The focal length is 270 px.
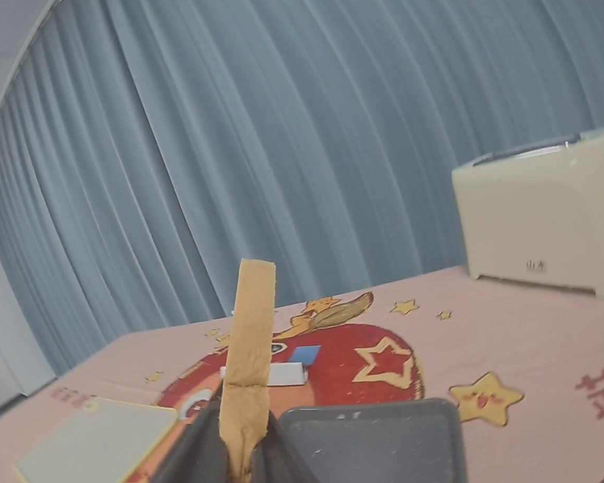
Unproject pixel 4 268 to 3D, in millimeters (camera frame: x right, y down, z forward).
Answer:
(-3381, 240, 1960)

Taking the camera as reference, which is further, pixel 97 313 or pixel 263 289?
pixel 97 313

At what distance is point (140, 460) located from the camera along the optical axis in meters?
0.201

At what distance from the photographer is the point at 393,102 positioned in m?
0.844

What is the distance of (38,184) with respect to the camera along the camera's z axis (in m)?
1.399

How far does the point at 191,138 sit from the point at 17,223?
7.176ft

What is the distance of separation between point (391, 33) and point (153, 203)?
1.171 meters

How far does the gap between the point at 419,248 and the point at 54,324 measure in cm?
296.2

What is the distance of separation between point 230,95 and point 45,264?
206.1 cm

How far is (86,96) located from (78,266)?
1.116 meters

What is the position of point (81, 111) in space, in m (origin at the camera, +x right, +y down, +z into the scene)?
(-1.178, -0.771, 1.125)

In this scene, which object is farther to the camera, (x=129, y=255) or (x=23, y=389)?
(x=23, y=389)

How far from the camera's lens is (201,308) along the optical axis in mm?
1228

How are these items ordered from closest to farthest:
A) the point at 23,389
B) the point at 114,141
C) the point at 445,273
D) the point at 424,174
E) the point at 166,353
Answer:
the point at 445,273, the point at 166,353, the point at 424,174, the point at 114,141, the point at 23,389

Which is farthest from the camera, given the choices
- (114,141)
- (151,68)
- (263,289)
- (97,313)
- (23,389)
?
(23,389)

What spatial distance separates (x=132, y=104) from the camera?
3.400 feet

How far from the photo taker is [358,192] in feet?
3.058

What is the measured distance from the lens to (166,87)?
39.80 inches

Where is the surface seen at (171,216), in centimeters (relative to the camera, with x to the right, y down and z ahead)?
(-57.6, -12.1, 111.9)

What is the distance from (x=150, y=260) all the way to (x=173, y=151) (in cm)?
58.0

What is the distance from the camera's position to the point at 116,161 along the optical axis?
1.146 m

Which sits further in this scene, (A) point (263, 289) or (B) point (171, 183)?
(B) point (171, 183)

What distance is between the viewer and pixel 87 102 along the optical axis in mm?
1114
